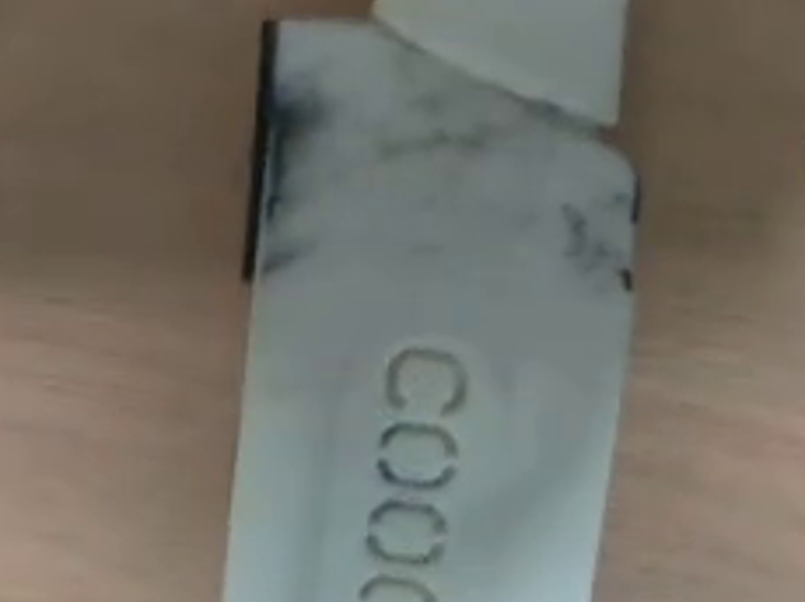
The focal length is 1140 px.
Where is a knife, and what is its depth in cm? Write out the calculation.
Pixel: (446, 194)
Opposite edges: (261, 111), (609, 147)
Apparent size = √((609 − 261)² + (147 − 111)²) = 350 px
Physical size ≈ 4.3 cm
Depth = focal length × physical size ÷ apparent size = 1140 × 4.3 ÷ 350 = 14.0 cm
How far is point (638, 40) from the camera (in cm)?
15.1
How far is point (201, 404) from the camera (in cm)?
15.2
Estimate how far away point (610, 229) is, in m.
0.139
